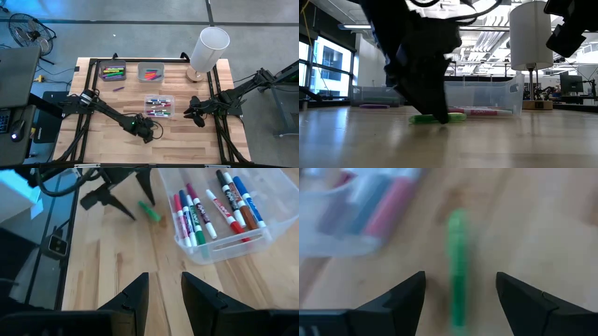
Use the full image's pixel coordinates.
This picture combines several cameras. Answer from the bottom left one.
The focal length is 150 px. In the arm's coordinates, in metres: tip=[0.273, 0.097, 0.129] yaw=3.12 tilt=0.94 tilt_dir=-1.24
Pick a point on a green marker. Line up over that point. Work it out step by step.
Green marker: at (149, 212)
Going straight down, the gripper lands at: (200, 305)
Gap right in the picture ≈ -0.076 m
Gap up in the picture ≈ 0.199 m
Picture right, in the arm's axes = (cos(yaw), sin(yaw)) = (cos(3.12), sin(3.12)) = (-1.000, 0.022)
Picture up, in the arm's axes = (-sin(yaw), cos(yaw)) = (-0.022, -1.000)
Move = gap right · picture right + gap up · picture up = -0.076 · (-1.000, 0.022) + 0.199 · (-0.022, -1.000) = (0.072, -0.201) m
New position = tip + move = (0.273, 0.097) + (0.072, -0.201) = (0.345, -0.104) m
Distance to move = √(0.072² + (-0.201)²) = 0.214 m
Lined up before moving (within 0.02 m)? 0.214 ≥ 0.02, so no
